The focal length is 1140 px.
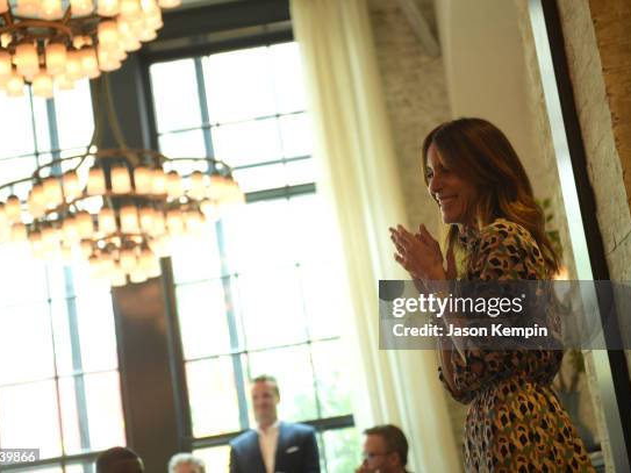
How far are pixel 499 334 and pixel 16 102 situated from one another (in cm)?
811

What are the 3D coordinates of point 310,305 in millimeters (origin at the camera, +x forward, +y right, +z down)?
(9320, -38, 562)

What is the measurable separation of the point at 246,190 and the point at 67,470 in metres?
2.71

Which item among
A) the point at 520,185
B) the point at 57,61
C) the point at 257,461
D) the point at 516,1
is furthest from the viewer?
the point at 257,461

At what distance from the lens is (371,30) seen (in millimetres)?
9180

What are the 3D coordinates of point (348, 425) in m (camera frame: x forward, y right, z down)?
(9.02, 0.26, 1.50)

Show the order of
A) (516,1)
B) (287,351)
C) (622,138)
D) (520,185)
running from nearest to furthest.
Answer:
(520,185) < (622,138) < (516,1) < (287,351)

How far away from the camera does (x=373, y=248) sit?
8610mm

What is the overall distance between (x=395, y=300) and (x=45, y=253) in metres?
4.58

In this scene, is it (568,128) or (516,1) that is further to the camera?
(516,1)

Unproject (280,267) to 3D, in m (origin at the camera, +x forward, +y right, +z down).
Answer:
(9.39, -0.29, 0.26)

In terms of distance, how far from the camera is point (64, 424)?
9202mm

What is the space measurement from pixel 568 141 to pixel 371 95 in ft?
18.0

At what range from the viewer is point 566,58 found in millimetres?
3584

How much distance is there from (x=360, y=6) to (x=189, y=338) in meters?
3.03

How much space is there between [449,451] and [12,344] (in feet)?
12.2

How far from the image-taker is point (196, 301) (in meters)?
9.30

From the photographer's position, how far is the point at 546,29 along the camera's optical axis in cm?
362

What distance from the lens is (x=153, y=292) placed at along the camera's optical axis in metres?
9.06

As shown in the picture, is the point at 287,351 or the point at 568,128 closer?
the point at 568,128

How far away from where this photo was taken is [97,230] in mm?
6726

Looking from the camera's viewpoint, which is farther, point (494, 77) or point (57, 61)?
point (494, 77)

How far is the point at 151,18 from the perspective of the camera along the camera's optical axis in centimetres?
576
